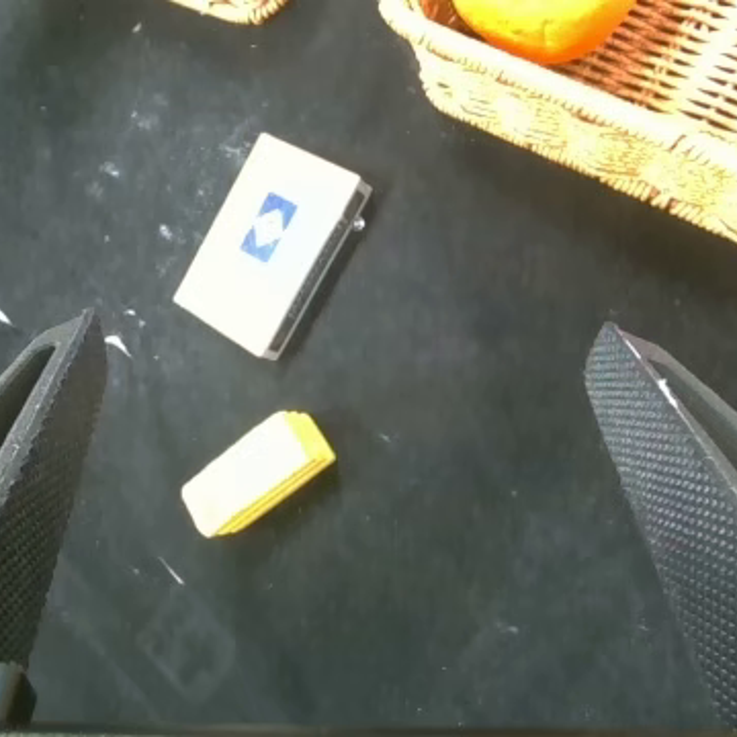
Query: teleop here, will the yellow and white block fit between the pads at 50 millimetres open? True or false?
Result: true
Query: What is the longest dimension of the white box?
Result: 97 millimetres
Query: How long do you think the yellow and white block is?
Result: 70 millimetres
